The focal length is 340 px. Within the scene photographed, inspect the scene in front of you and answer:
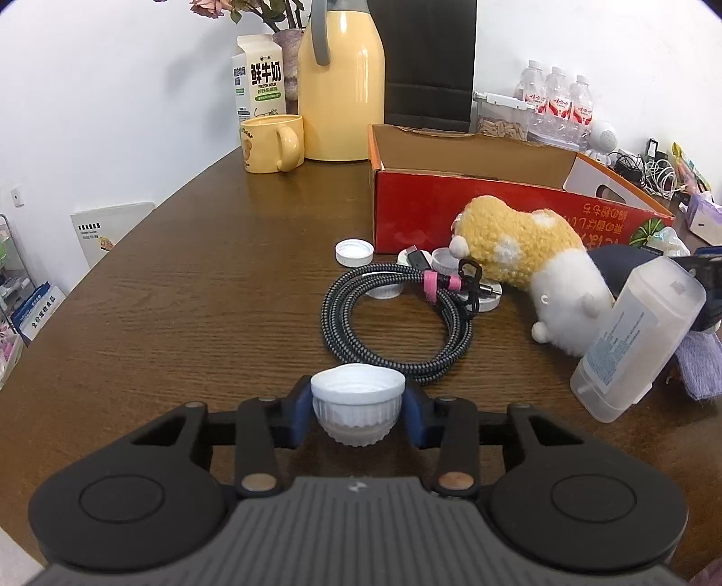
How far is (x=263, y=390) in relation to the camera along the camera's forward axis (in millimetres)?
172

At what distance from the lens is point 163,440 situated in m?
0.08

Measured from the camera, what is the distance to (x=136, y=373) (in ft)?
0.58

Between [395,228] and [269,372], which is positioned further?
[395,228]

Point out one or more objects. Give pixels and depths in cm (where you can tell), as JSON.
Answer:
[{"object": "yellow mug", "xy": [270, 142], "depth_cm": 42.4}, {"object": "white bottle cap", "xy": [358, 397], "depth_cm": 11.9}, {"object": "coiled braided cable", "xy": [397, 315]}, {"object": "tilted translucent container", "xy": [640, 333], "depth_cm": 11.7}, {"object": "milk carton", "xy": [259, 81], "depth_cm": 47.5}, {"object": "yellow-and-white plush toy", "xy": [518, 252], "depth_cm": 20.4}]

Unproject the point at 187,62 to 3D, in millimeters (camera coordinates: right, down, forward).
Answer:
(-410, -571, 578)

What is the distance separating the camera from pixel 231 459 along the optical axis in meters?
0.14

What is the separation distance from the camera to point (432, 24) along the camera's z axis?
0.44m

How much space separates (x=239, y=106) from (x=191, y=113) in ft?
0.85

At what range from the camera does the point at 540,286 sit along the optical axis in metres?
0.20

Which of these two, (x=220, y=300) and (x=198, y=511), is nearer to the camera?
(x=198, y=511)

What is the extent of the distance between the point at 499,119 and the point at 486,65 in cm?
17.5

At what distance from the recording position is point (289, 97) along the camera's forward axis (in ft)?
1.74

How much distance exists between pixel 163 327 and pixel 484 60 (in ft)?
2.50

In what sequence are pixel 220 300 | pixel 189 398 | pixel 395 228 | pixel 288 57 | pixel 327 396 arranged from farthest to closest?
1. pixel 288 57
2. pixel 395 228
3. pixel 220 300
4. pixel 189 398
5. pixel 327 396

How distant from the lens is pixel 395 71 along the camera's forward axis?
514 millimetres

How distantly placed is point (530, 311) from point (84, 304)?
0.37 meters

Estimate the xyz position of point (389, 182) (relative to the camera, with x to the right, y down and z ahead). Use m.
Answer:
(0.023, -0.087, 0.235)
